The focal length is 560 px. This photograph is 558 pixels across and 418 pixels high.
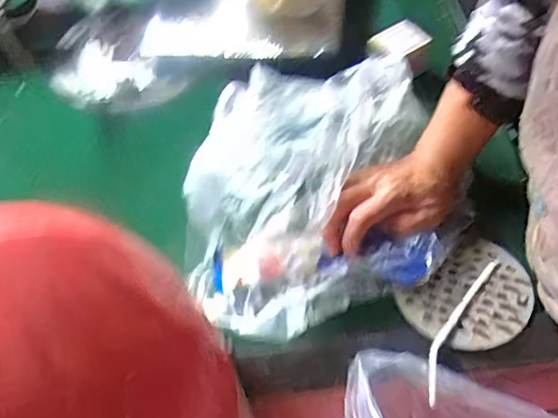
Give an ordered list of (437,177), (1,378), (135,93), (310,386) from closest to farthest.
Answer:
(1,378) < (310,386) < (437,177) < (135,93)

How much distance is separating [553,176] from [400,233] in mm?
194

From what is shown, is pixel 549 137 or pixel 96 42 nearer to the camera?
pixel 549 137

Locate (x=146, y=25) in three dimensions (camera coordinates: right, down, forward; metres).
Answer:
(-0.152, -0.212, 0.640)

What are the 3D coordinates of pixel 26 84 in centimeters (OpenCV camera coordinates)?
(-28.9, -14.3, 63.7)

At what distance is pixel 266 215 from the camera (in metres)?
0.471

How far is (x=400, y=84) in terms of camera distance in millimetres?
499

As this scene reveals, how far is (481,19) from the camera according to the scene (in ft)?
1.419

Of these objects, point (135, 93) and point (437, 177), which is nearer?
point (437, 177)

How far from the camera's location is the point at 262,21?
1.926ft

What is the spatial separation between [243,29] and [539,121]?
0.408m

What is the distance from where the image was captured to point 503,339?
43.0cm

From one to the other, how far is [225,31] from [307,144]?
0.182m

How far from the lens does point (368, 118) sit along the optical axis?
0.509 meters

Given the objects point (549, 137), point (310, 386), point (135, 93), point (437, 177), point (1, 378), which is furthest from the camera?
point (135, 93)

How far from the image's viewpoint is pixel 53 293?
0.870 feet

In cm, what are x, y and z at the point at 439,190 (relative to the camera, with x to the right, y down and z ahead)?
(13.6, -1.5, 47.0)

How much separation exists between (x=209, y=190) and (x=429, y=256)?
191 millimetres

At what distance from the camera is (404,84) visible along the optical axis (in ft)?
1.631

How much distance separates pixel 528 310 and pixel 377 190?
0.153 m

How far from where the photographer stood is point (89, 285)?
0.913 ft

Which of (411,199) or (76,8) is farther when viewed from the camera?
(76,8)

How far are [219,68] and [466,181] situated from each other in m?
0.288
